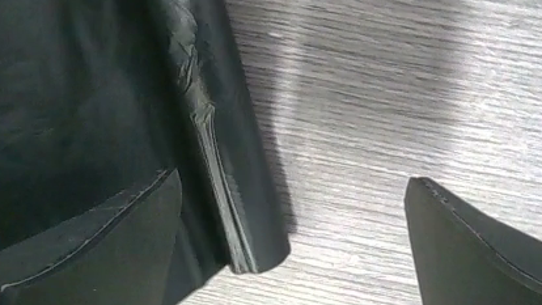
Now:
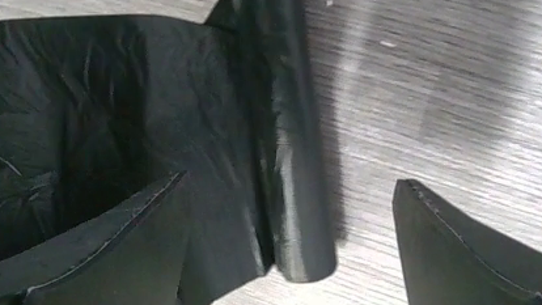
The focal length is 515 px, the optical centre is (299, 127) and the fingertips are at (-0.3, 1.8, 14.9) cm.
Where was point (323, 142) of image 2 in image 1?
[264, 142]
